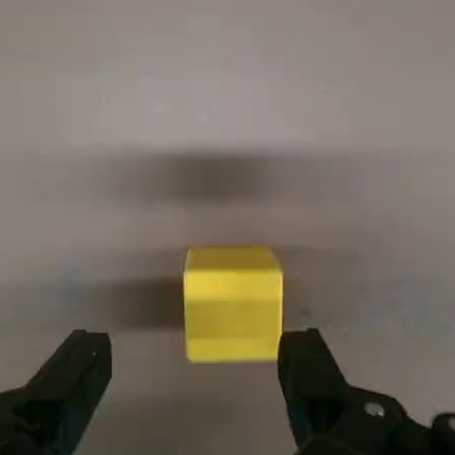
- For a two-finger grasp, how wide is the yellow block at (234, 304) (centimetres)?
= 5.0
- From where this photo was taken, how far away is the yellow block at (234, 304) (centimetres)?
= 19.8
